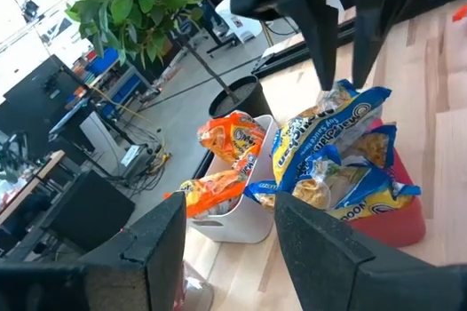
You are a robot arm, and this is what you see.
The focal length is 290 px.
how far sideways is the white tray at (249, 224) from the tool tip
Use centimetres. -> About 4.8 centimetres right.
For pointing straight at the white tray at (249, 224), is the needed shift up or down in the camera frame? -> Nudge it down.
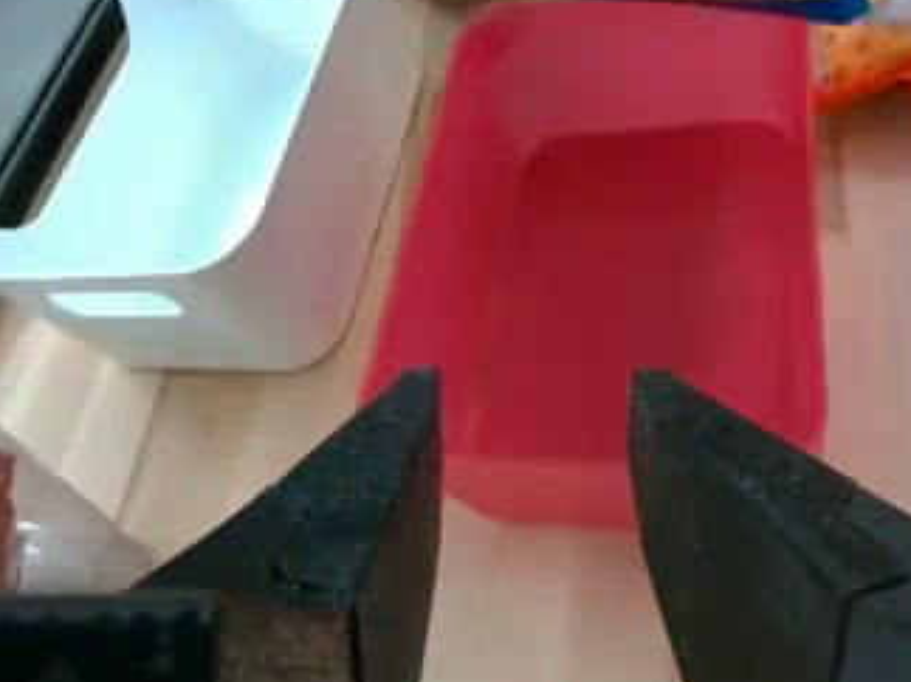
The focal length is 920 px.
how far sideways is the tray at (630, 269) from the tool tip
Use centimetres. -> About 5.4 centimetres right.
